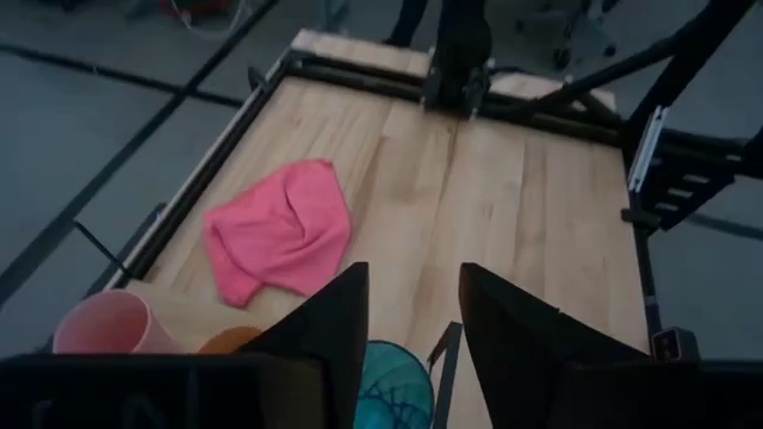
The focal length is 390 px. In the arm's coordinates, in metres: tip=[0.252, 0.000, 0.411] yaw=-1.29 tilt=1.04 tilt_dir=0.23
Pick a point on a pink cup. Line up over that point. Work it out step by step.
Pink cup: at (110, 325)
Where the gripper would land: below the picture
Error right in the picture ~ -0.274 m
Error up in the picture ~ 0.113 m
Picture right, in the arm's axes = (cos(yaw), sin(yaw)) = (cos(-1.29), sin(-1.29)) = (0.277, -0.961)
Picture up, in the arm's axes = (-sin(yaw), cos(yaw)) = (0.961, 0.277)
Move = error right * picture right + error up * picture up = -0.274 * (0.277, -0.961) + 0.113 * (0.961, 0.277) = (0.033, 0.295) m
Target = tip + move = (0.252, 0.000) + (0.033, 0.295) = (0.285, 0.295) m
Distance to move = sqrt(0.033**2 + 0.295**2) = 0.297 m
Already lined up (within 0.02 m)? 0.297 >= 0.02, so no
